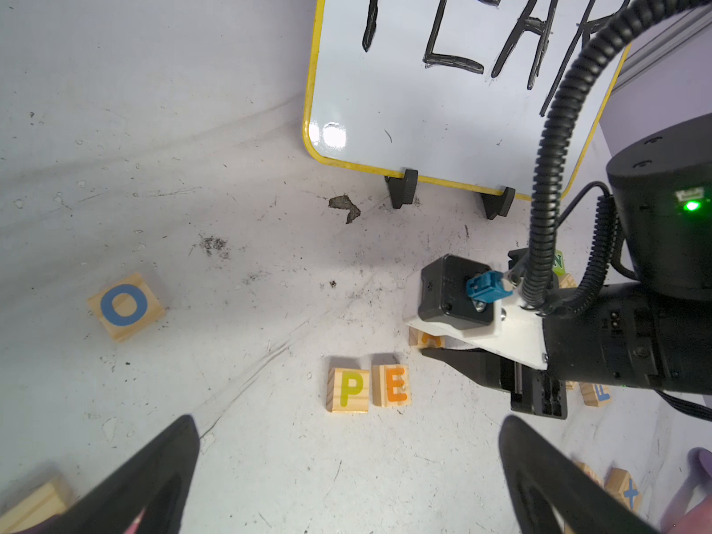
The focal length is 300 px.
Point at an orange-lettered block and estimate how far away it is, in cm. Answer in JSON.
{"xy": [390, 388], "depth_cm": 24.4}
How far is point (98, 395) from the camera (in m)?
0.180
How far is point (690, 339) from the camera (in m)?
0.140
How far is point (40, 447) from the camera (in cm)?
16.4
